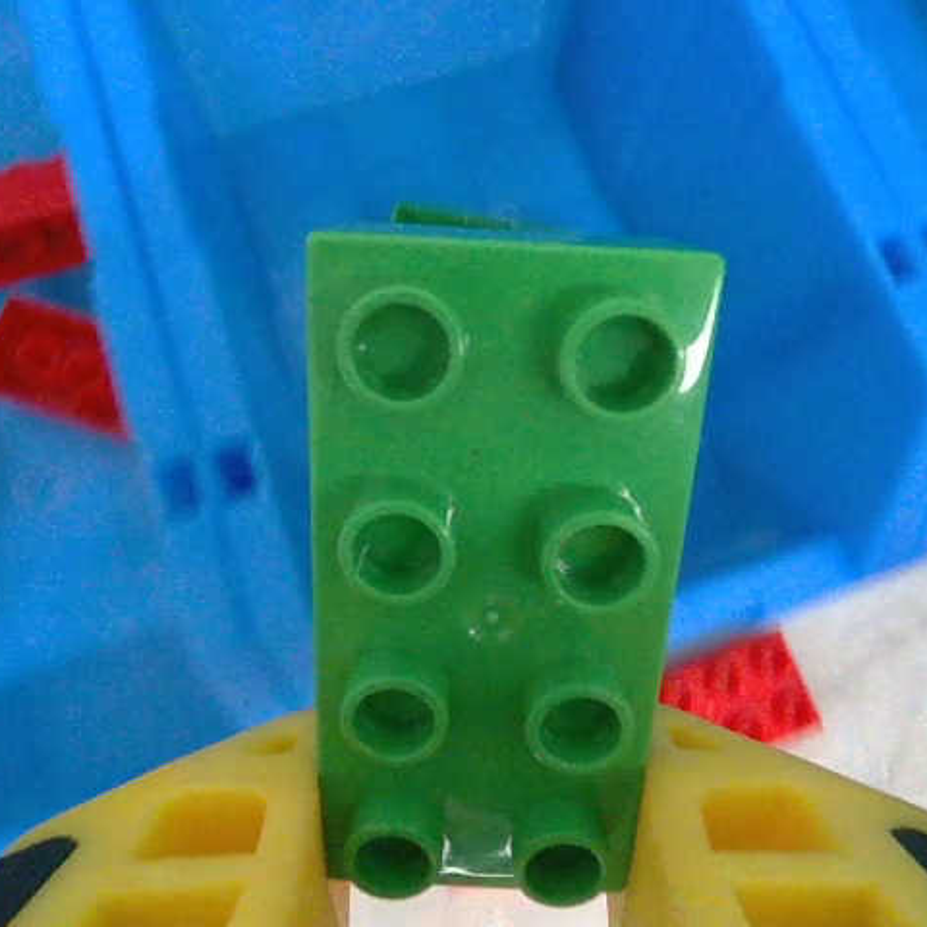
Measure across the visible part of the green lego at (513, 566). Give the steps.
True span ≈ 3.2 cm
Opposite edges: (315, 559), (674, 572)
Span in the image = sqrt((674 - 315)^2 + (572 - 559)^2) = 359 px
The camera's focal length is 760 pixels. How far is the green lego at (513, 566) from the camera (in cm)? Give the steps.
Depth = focal length * true span / span in the image = 760 * 3.2 / 359 = 6.8 cm
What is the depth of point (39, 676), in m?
0.237
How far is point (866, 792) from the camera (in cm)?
6.8
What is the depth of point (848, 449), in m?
0.180
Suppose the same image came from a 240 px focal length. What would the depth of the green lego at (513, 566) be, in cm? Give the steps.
Depth = focal length * true span / span in the image = 240 * 3.2 / 359 = 2.1 cm
